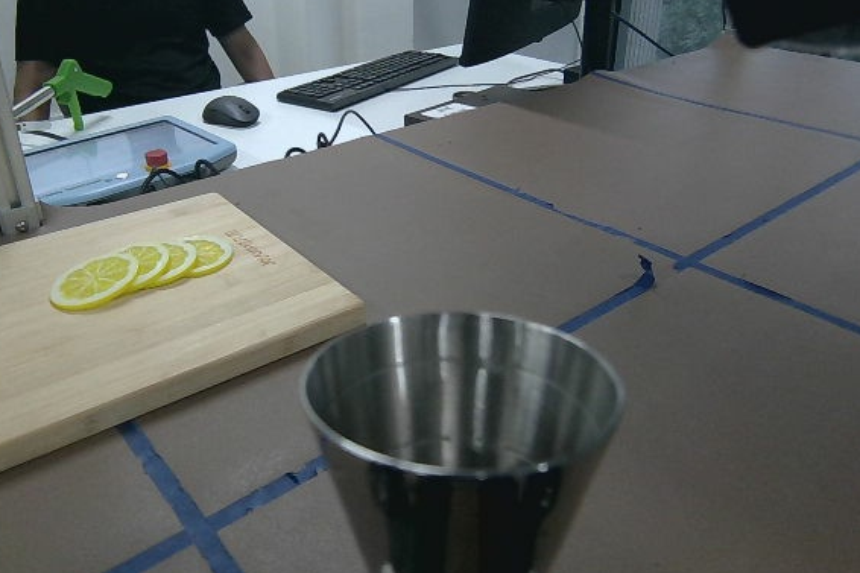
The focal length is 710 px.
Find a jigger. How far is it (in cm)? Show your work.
Location: (476, 496)
Opposite edges: (324, 453), (600, 453)
Size in pixels = 600 - 324 = 276 px
True size ~ 6.9 cm
Distance = focal length * true size / size in pixels = 710 * 6.9 / 276 = 17.8 cm
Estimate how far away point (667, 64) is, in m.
1.117
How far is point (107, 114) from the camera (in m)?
1.291
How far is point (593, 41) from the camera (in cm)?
112.9
